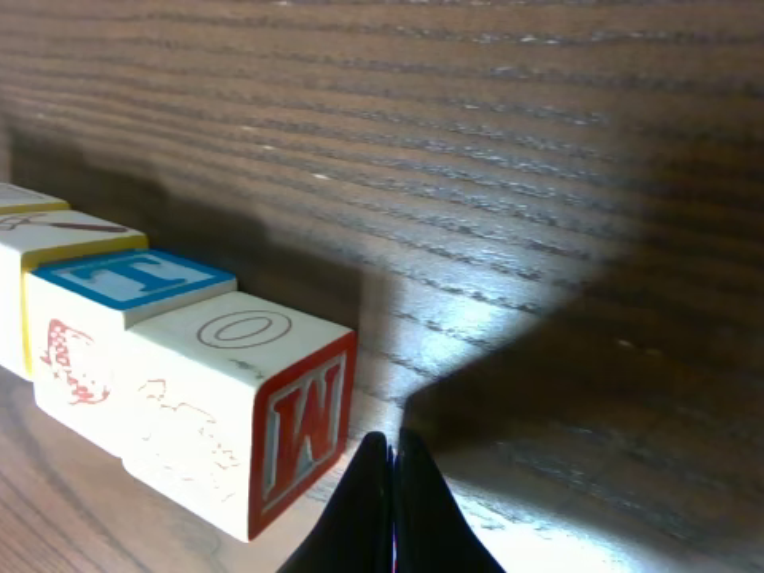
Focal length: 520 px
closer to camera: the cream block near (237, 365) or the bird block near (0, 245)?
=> The cream block is nearer the lens.
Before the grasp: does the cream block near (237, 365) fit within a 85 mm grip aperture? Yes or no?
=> yes
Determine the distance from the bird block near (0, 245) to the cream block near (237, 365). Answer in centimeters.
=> 6 cm
